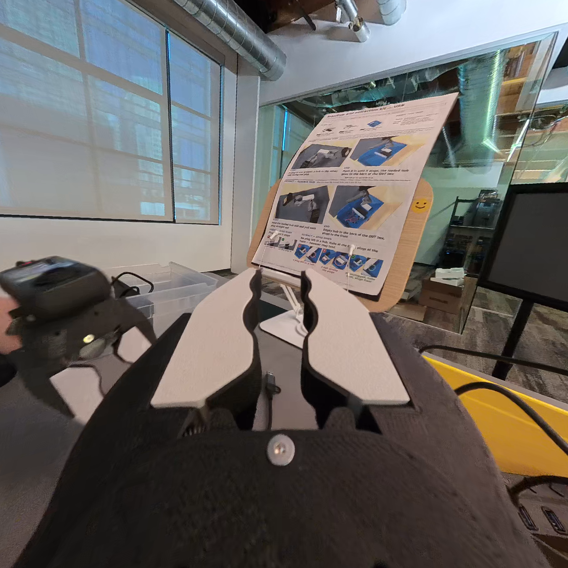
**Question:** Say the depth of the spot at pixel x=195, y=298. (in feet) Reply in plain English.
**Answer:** The camera is 1.6 feet from the spot at pixel x=195, y=298.

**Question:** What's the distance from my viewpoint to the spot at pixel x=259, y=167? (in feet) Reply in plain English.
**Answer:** I'd say 11.9 feet.

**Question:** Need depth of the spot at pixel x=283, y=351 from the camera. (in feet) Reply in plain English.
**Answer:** 1.5 feet from the camera.

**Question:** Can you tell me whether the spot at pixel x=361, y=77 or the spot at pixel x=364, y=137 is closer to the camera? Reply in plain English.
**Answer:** I'd say the spot at pixel x=364, y=137.

